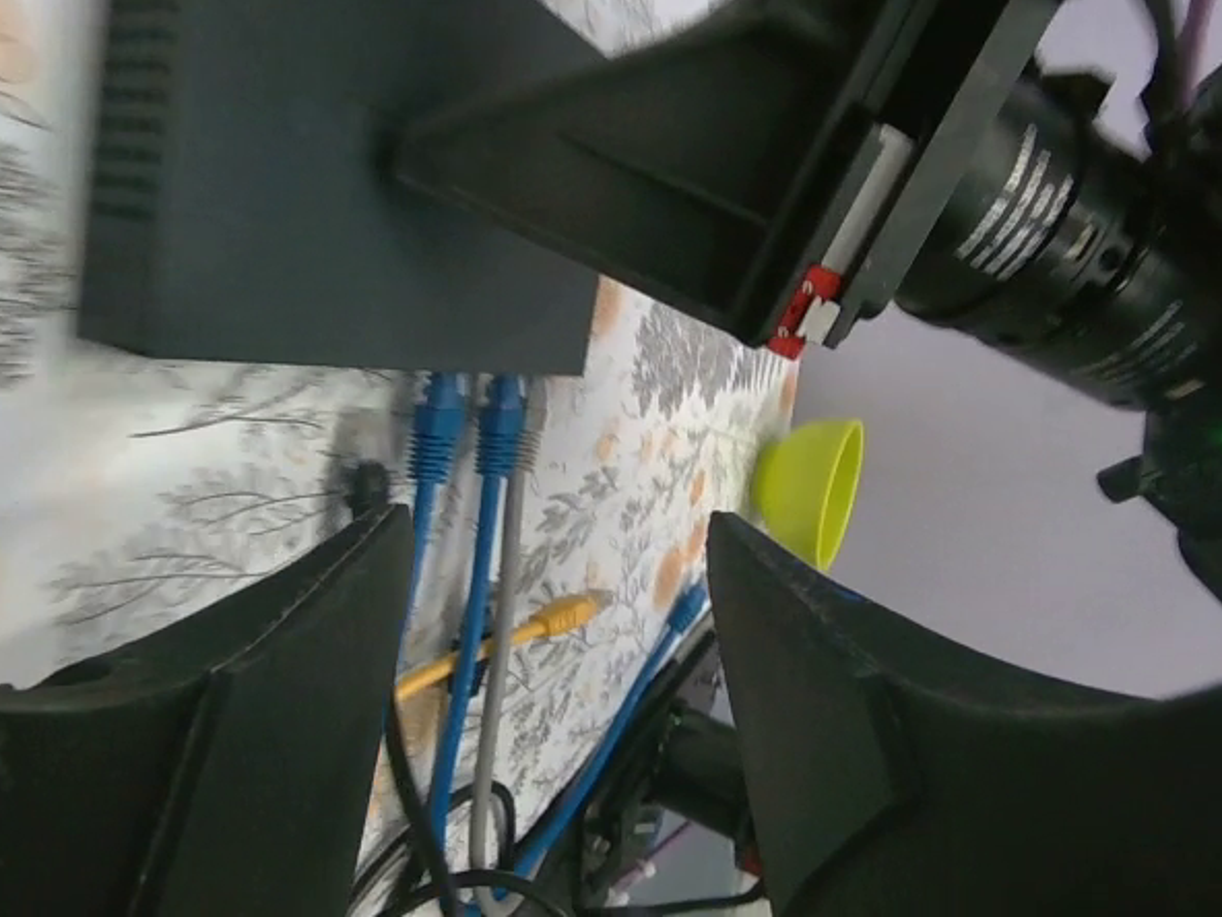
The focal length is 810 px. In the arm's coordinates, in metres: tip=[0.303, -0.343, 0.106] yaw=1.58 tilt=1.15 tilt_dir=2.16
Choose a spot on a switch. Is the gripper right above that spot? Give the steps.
Switch: at (335, 153)
Spot straight below the gripper: (236, 445)
Offset right in the image ≈ 0.011 m
Offset up in the image ≈ 0.064 m
Image right, in the arm's axes = (cos(yaw), sin(yaw)) = (cos(1.58), sin(1.58)) = (-0.009, 1.000)
Image up, in the arm's axes = (-sin(yaw), cos(yaw)) = (-1.000, -0.009)
Move = offset right · image right + offset up · image up = 0.011 · (-0.009, 1.000) + 0.064 · (-1.000, -0.009) = (-0.064, 0.010) m
Goal = tip + move = (0.303, -0.343) + (-0.064, 0.010) = (0.239, -0.333) m
Distance to move = √((-0.064)² + 0.010²) = 0.065 m
Lined up (within 0.02 m)? 0.065 ≥ 0.02, so no
